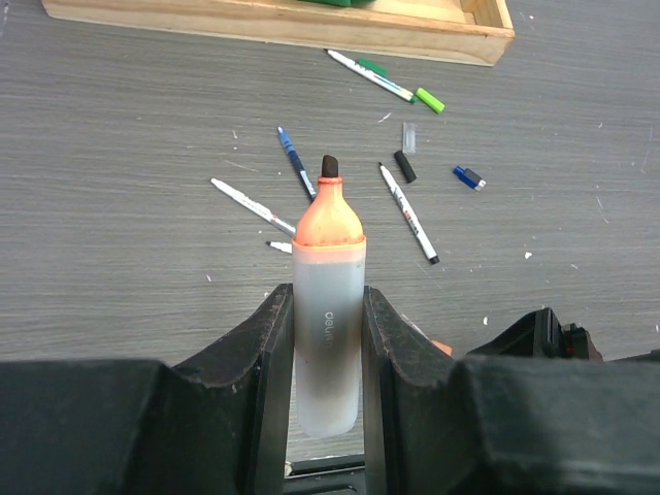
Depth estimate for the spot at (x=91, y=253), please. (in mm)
around 371 millimetres

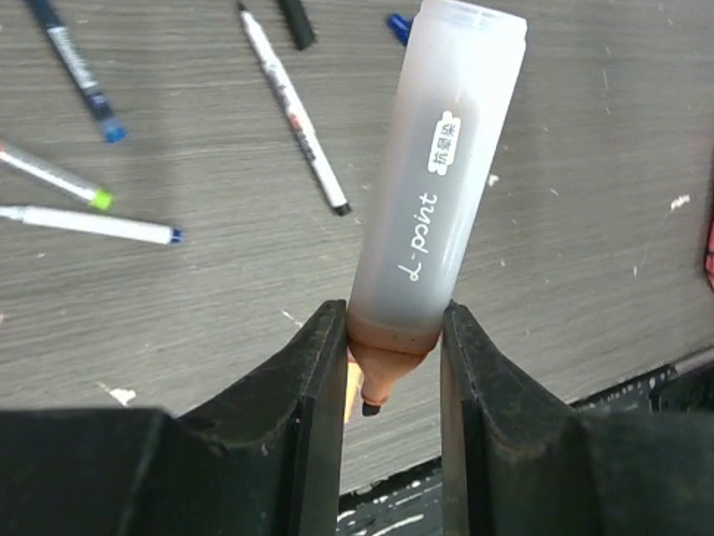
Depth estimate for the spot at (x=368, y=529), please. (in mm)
around 389 millimetres

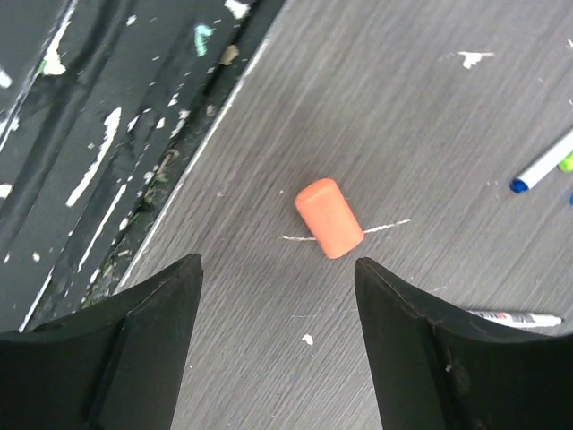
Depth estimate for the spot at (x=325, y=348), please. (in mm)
around 228 millimetres

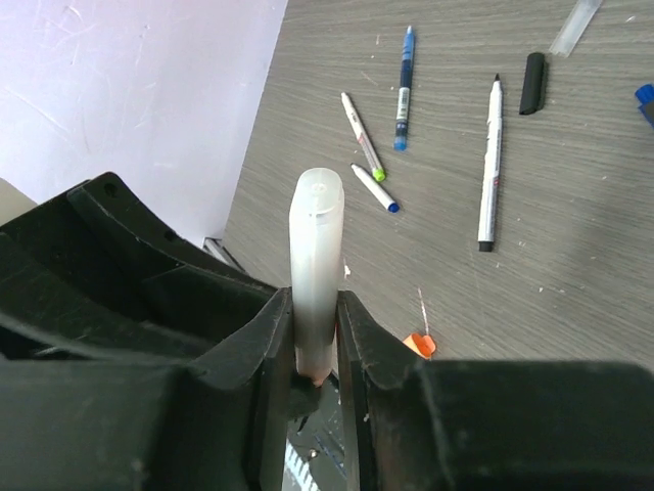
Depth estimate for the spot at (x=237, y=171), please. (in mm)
around 724 millimetres

